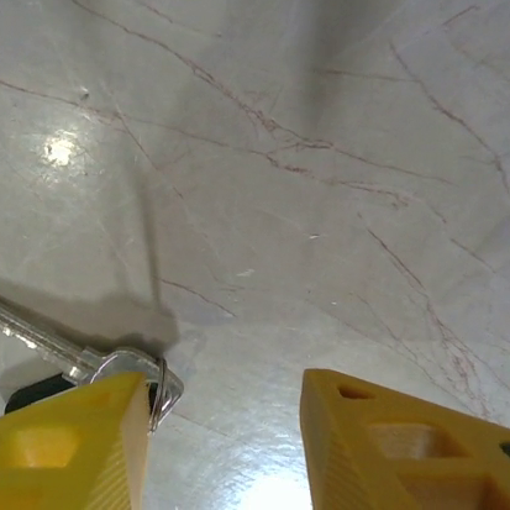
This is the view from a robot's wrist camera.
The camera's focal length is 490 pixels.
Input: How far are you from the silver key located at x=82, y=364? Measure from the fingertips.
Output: It's 3.9 cm.
